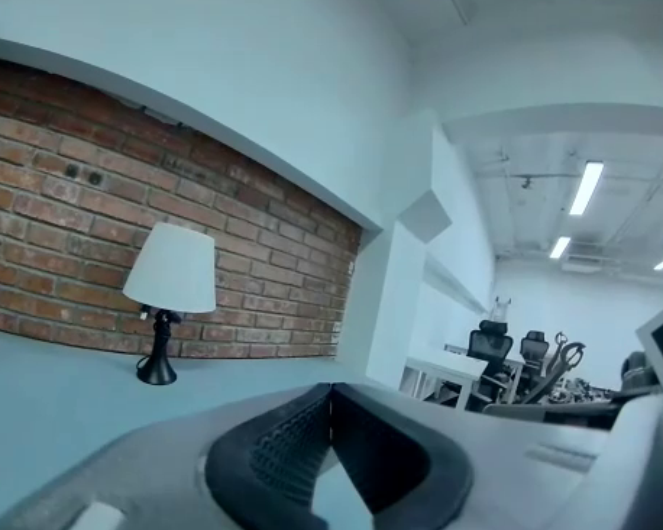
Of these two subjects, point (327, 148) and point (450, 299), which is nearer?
point (327, 148)

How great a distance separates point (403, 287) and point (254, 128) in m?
0.952

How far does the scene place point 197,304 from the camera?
416 mm

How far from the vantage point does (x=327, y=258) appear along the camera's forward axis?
973mm

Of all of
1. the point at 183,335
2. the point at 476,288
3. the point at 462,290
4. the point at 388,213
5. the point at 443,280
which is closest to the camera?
the point at 183,335

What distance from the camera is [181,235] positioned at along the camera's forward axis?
0.403 meters

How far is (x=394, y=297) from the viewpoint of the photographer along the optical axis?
1043mm

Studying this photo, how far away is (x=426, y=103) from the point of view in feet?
3.760

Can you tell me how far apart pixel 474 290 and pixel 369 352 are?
274.9 centimetres

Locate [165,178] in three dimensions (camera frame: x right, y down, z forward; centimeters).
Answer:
(-46.5, -24.9, 51.3)

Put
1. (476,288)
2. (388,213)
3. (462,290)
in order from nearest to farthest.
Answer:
1. (388,213)
2. (462,290)
3. (476,288)

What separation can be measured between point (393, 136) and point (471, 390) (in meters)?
1.548

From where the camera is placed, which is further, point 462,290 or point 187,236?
point 462,290

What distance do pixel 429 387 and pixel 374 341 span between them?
1.946 metres

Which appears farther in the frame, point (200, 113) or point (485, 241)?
point (485, 241)

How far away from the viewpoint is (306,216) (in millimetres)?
875

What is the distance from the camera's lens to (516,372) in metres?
1.940

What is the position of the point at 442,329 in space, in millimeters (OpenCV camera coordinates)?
(1338, 768, 2396)

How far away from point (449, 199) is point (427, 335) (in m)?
1.452

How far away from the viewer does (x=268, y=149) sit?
59.5 centimetres

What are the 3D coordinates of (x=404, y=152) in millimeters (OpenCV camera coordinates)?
(377, -589, 1047)

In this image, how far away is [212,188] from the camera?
0.611 metres

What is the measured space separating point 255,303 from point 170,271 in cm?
38.0
